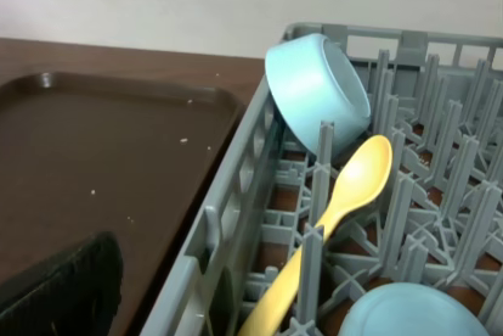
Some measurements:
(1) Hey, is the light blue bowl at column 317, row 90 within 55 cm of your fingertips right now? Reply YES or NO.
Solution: YES
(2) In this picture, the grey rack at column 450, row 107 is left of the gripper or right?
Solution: In this image, the grey rack sits on the gripper's right.
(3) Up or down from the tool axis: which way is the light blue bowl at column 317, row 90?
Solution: For pointing at the light blue bowl at column 317, row 90, the required vertical shift in the end effector's frame is down.
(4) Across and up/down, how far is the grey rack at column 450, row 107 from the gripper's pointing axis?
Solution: In the end effector's frame, pointing the fingers straight at the grey rack at column 450, row 107 calls for a shift of 11.9 cm to the right and 6.0 cm down.
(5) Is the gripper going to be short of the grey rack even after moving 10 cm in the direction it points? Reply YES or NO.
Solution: YES
